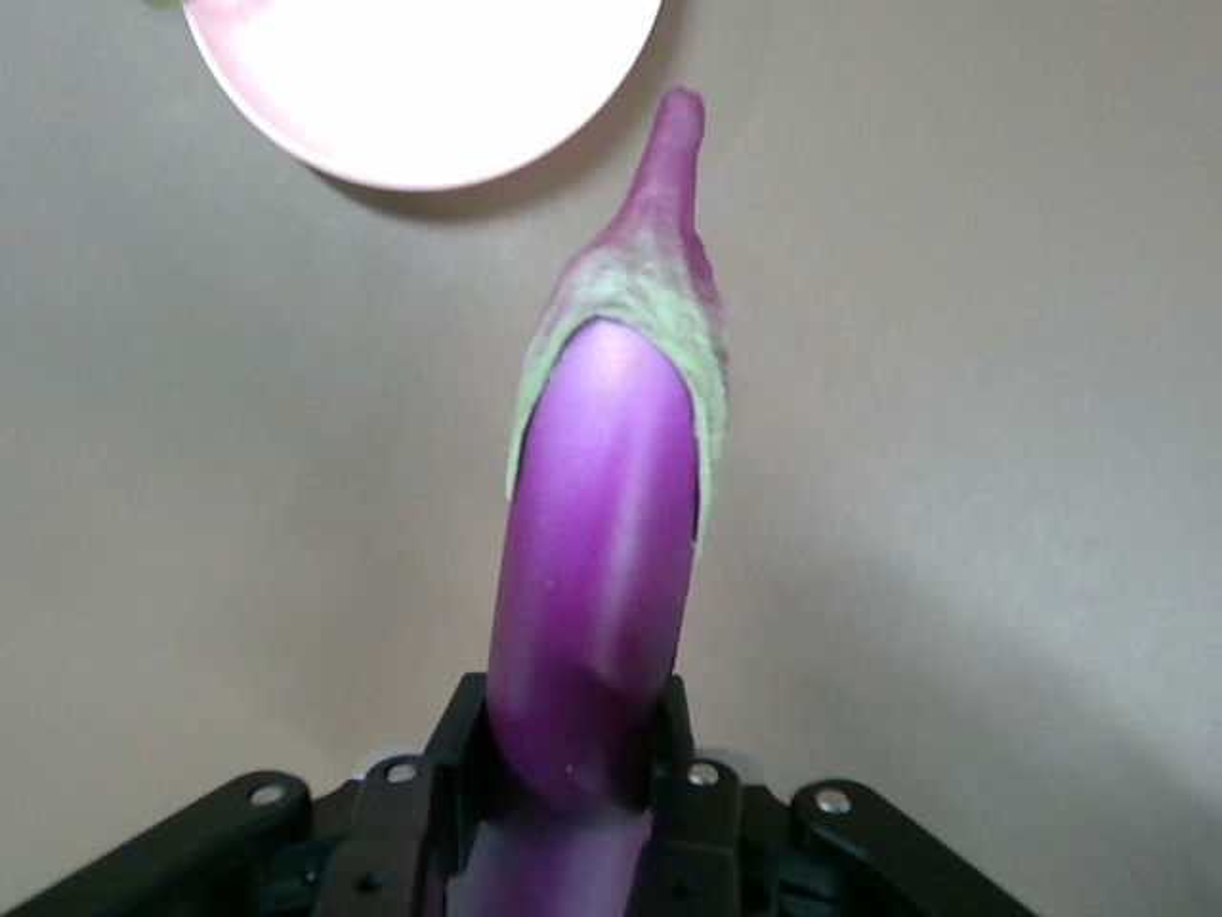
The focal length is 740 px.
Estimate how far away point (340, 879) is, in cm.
8.6
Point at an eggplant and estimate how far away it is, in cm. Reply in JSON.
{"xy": [602, 516], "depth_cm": 10.9}
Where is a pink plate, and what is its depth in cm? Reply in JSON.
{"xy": [422, 88], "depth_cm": 30.2}
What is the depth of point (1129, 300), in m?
0.300
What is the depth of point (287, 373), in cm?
32.4
